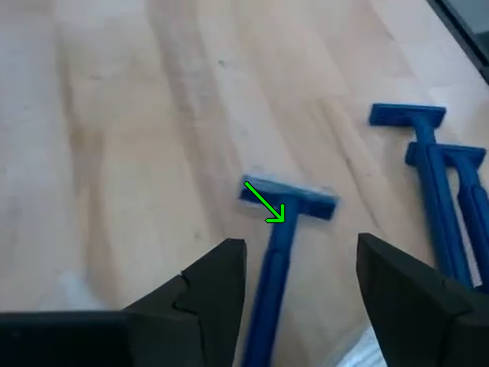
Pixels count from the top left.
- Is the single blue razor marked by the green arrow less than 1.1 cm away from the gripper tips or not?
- no
